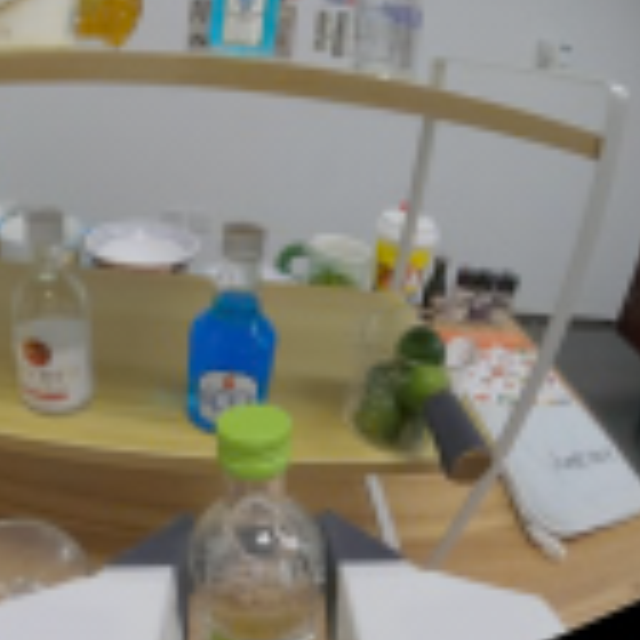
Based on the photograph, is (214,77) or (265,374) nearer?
(214,77)

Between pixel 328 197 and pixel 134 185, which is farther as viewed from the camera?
pixel 328 197

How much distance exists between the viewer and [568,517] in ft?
1.300

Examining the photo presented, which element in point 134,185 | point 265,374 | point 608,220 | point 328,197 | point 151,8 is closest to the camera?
point 265,374

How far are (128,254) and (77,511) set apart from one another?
365 millimetres

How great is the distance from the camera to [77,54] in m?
0.126

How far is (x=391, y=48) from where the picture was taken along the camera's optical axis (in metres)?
0.252

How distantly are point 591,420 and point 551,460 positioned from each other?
0.123 metres

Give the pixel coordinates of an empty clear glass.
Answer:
[20, 557]

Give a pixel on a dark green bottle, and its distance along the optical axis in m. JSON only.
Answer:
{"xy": [414, 391], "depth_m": 0.230}

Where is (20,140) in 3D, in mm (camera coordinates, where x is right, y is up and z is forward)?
(-1208, 730, 1677)

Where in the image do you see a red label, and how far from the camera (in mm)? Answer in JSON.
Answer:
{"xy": [48, 334], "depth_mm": 194}

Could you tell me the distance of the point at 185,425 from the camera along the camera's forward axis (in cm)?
23.5

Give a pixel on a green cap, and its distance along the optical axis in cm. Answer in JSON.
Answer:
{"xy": [254, 442], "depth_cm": 9.5}

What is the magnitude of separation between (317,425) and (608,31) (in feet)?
8.620

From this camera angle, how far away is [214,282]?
0.380 m

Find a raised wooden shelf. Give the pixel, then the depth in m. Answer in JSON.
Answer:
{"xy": [174, 71], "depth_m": 0.136}

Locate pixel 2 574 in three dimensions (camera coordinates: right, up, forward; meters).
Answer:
(-0.147, -0.131, 0.184)

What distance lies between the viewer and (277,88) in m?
0.145

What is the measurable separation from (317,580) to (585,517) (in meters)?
0.410

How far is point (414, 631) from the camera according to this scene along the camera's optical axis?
0.231 feet

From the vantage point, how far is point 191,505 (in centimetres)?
37.7
